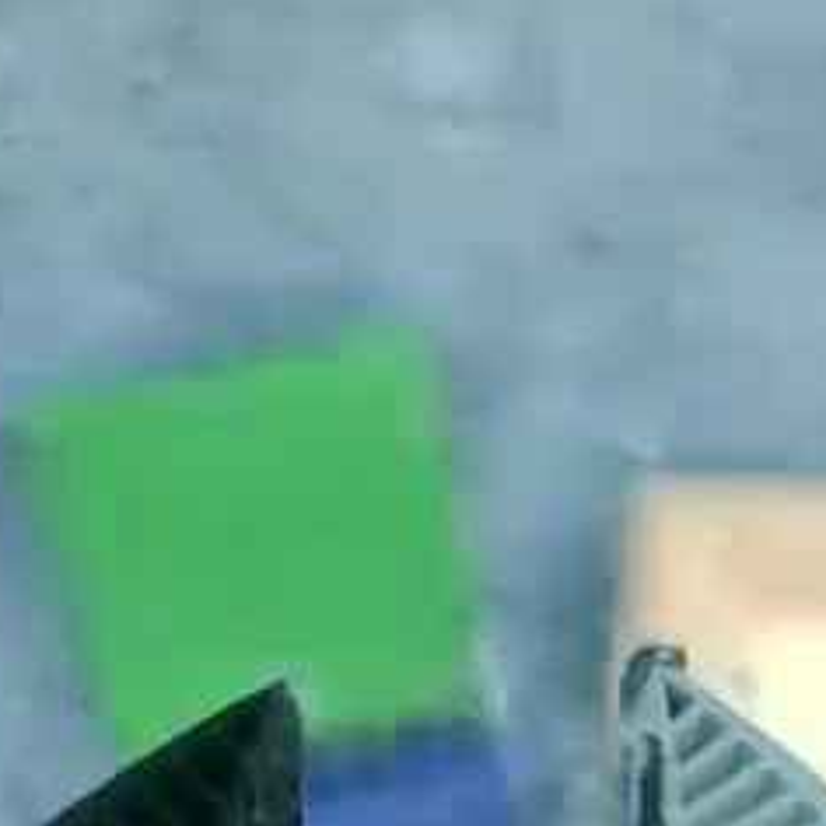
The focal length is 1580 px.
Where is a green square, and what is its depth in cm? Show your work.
Position in the image: (250, 519)
Edges: (71, 582), (454, 515)
Size in pixels = √((454 - 71)² + (582 - 515)²) = 389 px
True size ≈ 3.5 cm
Distance from the camera = focal length · true size / size in pixels = 1580 · 3.5 / 389 = 14.2 cm
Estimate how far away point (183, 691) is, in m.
0.144
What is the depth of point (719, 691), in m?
0.144
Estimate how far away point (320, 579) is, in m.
0.140
